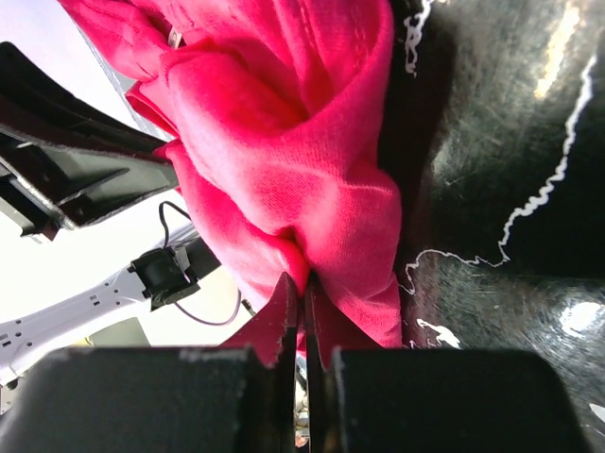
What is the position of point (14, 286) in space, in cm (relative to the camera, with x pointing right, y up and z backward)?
(-60.8, -11.7, -76.3)

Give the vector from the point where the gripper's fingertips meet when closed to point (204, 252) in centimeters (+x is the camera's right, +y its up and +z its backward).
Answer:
(-16.6, -1.7, -46.4)

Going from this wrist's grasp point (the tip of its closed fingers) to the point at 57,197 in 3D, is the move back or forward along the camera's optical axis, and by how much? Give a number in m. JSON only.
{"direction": "forward", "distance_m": 0.076}

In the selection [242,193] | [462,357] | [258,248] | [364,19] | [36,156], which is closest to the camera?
[462,357]

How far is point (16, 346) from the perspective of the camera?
0.452 m

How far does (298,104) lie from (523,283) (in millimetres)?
63

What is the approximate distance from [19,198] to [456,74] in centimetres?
25.6

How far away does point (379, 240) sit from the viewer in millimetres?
102

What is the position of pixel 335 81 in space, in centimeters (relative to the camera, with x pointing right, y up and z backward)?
(0.6, 3.0, -7.3)

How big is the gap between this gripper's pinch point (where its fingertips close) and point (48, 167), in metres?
0.178

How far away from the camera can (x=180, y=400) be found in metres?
0.031

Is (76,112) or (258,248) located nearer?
(258,248)

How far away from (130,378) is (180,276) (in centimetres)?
58.1

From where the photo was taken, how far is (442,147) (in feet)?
0.241

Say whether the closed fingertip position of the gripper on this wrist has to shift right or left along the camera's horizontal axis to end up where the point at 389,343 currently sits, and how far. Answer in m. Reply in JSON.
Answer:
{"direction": "right", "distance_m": 0.036}

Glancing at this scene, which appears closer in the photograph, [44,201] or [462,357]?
[462,357]

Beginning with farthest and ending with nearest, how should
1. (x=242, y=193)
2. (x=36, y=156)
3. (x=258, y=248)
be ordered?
(x=36, y=156), (x=258, y=248), (x=242, y=193)

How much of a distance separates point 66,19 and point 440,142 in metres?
0.714

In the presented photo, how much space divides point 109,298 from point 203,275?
0.141 m

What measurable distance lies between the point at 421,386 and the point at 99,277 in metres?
0.994

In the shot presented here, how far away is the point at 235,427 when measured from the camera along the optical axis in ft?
0.101

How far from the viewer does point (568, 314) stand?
0.072 meters

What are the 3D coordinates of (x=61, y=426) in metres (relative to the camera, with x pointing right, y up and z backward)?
(-0.020, -0.016, -0.030)

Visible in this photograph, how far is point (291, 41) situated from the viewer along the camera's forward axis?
7.1cm

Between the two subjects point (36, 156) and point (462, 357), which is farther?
point (36, 156)

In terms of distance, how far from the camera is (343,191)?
83 mm

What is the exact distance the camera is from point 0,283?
74.3 centimetres
